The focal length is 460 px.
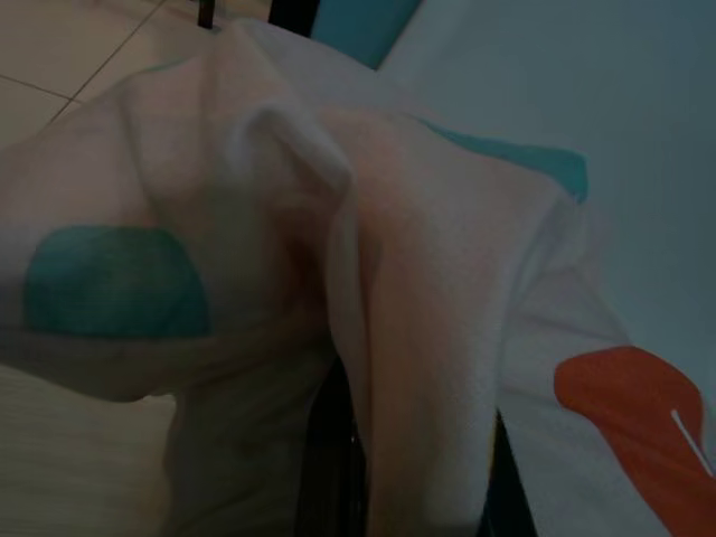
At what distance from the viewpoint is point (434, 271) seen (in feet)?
0.199

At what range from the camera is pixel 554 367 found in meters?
0.108

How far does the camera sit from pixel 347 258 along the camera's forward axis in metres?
0.066

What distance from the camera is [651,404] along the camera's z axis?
0.363 ft

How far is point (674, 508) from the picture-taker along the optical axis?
98 mm

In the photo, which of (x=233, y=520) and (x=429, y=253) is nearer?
(x=429, y=253)

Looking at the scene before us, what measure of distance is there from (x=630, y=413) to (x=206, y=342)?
98mm

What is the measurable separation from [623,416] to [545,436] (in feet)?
0.086

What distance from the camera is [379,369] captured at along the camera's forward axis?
6.3 centimetres

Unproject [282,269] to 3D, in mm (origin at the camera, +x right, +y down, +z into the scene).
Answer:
(-15, 1, 86)

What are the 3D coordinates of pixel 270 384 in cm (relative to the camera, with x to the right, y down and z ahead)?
(-2.0, 2.6, 9.9)

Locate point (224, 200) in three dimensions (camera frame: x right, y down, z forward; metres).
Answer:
(-0.024, -0.011, 0.079)

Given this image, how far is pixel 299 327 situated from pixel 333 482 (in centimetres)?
3.8

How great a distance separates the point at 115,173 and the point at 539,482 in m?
0.102

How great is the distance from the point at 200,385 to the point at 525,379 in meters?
0.073

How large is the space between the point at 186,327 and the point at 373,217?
4.5cm

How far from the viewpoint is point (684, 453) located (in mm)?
106

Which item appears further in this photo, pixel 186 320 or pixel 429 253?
pixel 186 320

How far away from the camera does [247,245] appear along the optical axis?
8.2 centimetres

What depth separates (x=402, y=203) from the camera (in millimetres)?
64

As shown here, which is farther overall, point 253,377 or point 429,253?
point 253,377
